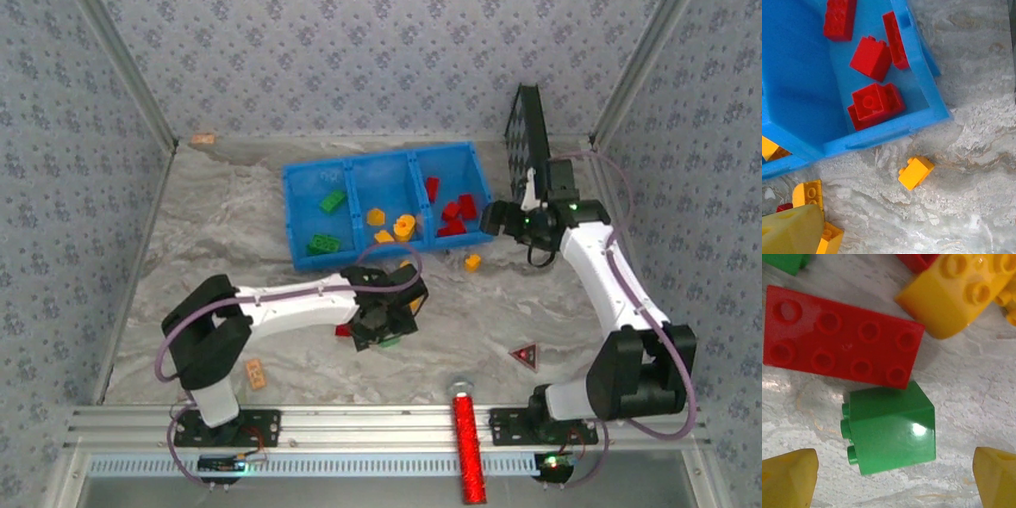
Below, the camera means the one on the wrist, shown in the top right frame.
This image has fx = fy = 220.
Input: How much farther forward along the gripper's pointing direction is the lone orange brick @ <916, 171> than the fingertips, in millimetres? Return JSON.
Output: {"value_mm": 118}
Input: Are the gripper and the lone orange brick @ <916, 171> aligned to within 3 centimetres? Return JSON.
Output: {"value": false}
